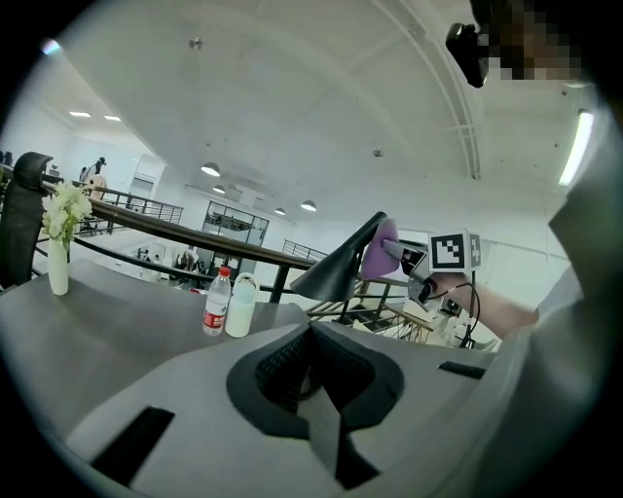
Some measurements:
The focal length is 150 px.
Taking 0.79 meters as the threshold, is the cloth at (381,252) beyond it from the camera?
no
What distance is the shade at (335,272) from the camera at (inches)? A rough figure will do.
about 12 inches
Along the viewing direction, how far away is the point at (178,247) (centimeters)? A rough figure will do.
about 464 centimeters
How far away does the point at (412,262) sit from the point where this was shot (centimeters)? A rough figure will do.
about 25 centimeters
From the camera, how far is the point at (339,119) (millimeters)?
about 2116 millimeters
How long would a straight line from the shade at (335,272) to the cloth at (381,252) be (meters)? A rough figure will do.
about 0.13 meters
